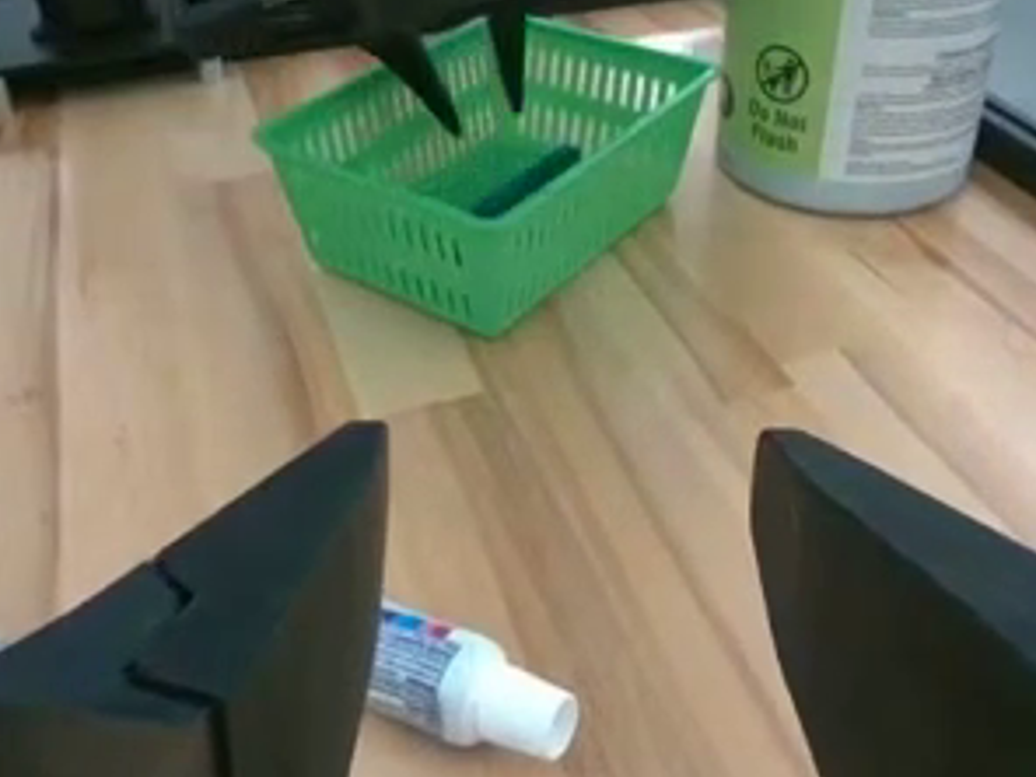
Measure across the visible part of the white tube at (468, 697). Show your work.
Actual size ≈ 2.4 cm
Edge pixels: (452, 744), (489, 639)
Size in the image = √((489 − 452)² + (744 − 639)²) = 111 px
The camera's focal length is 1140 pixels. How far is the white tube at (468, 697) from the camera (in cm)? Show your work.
Distance from the camera = focal length × actual size / size in the image = 1140 × 2.4 / 111 = 24.6 cm
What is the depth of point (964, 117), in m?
0.443
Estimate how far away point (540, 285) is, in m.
0.399
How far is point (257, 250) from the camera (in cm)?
44.8
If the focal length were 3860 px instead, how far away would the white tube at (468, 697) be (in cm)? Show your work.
Distance from the camera = focal length × actual size / size in the image = 3860 × 2.4 / 111 = 83.5 cm
